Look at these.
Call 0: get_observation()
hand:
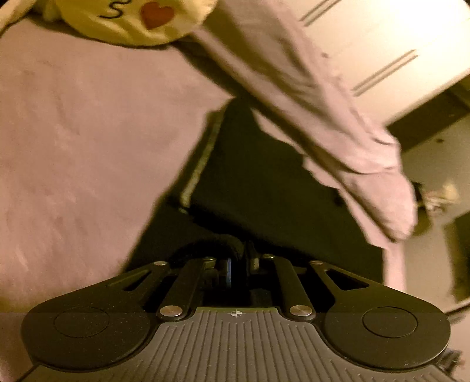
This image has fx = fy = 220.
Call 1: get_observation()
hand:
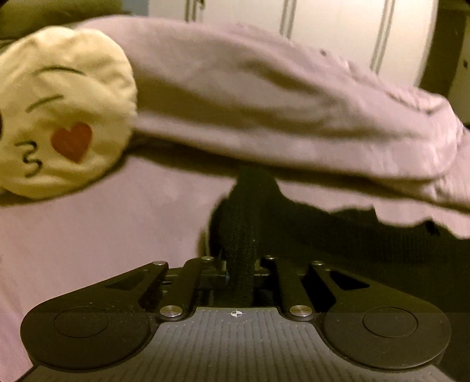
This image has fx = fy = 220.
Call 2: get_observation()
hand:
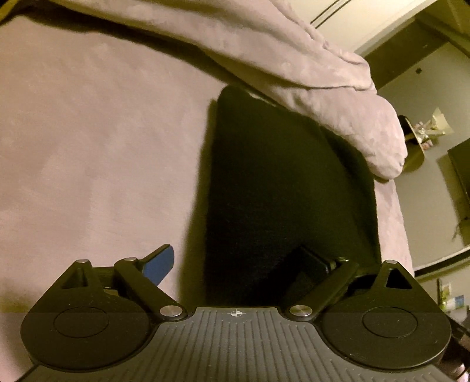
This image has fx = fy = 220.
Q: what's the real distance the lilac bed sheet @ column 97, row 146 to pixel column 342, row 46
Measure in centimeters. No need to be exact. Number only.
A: 205
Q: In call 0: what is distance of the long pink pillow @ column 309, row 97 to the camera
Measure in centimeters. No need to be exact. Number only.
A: 44
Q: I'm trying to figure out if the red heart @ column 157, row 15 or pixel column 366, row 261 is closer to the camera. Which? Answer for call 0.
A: red heart @ column 157, row 15
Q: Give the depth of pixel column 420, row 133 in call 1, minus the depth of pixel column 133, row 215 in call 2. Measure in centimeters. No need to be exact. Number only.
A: 11
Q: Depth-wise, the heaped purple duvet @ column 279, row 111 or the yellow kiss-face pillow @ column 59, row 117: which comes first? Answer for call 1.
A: yellow kiss-face pillow
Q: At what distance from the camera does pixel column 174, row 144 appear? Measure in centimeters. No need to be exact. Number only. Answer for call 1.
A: 34
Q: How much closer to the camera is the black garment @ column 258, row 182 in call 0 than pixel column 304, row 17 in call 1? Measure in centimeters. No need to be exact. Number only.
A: 92
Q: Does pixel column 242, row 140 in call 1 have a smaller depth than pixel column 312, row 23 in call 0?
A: Yes
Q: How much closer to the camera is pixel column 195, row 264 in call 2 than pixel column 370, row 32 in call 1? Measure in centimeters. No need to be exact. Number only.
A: 93
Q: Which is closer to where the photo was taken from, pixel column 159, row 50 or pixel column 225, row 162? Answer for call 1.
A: pixel column 159, row 50
